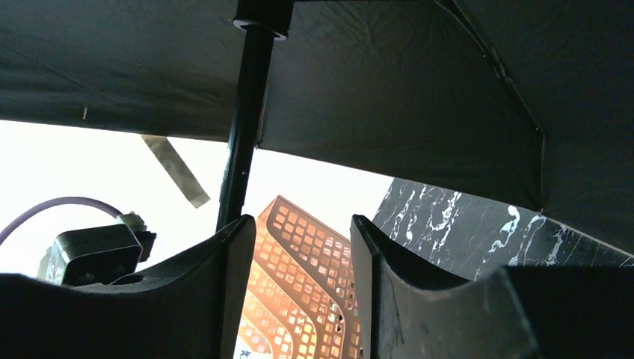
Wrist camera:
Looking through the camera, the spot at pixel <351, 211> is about 0.885 m away.
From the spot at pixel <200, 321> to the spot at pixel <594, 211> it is 0.427 m.
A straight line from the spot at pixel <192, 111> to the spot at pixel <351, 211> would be 0.617 m long.
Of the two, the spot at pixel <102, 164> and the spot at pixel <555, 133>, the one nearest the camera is the spot at pixel <555, 133>.
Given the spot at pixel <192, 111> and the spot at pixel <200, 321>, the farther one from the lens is the spot at pixel <192, 111>.
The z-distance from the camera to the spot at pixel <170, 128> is 0.338 m.
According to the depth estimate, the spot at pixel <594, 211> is 0.350 m from the camera.
